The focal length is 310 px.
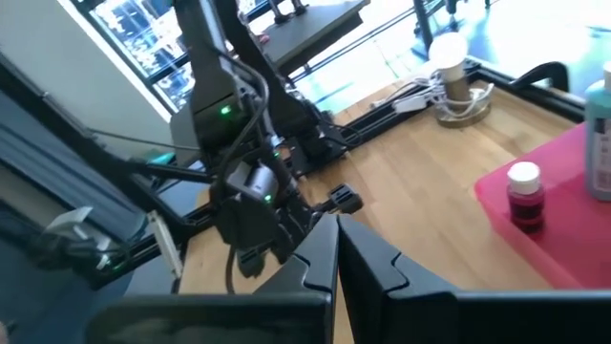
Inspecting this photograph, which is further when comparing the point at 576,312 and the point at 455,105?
the point at 455,105

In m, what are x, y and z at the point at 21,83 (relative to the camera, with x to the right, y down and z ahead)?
(-0.461, -0.139, 0.486)

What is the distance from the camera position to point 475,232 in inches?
15.66

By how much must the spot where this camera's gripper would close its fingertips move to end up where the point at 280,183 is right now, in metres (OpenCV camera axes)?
(-0.048, -0.003, 0.265)

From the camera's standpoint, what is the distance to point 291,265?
6.7 centimetres

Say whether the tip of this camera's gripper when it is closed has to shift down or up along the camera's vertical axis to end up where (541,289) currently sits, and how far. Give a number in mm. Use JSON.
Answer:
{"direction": "down", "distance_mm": 104}

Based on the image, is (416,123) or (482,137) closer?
(482,137)

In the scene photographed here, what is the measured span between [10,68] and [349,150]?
595 mm

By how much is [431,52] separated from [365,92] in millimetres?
2226

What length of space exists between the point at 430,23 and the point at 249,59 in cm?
232.9

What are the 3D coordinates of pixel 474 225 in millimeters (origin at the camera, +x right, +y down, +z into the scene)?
(216, 71, 406)

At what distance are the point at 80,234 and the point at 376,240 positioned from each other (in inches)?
68.90

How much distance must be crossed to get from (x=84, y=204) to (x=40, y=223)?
289 mm

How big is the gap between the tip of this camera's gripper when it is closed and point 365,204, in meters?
0.428

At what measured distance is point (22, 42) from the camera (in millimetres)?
2703

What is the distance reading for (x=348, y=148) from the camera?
65.7 cm

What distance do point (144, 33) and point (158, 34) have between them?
12.2 centimetres

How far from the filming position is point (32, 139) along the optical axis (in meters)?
2.255

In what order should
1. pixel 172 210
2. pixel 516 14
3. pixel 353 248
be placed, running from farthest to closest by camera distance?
pixel 516 14 > pixel 172 210 > pixel 353 248

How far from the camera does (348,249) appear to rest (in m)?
0.082

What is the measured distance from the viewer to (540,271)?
0.322m

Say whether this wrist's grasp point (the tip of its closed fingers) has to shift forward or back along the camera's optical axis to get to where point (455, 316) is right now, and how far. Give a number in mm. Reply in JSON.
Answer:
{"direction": "back", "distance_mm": 73}

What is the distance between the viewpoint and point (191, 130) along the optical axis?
1.052 metres

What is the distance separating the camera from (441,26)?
292.7 cm

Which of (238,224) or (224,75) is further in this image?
(224,75)

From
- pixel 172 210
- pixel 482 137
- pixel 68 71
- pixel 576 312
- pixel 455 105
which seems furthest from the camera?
pixel 68 71

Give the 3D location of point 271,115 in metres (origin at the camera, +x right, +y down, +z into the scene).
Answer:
(-0.076, -0.107, 0.587)
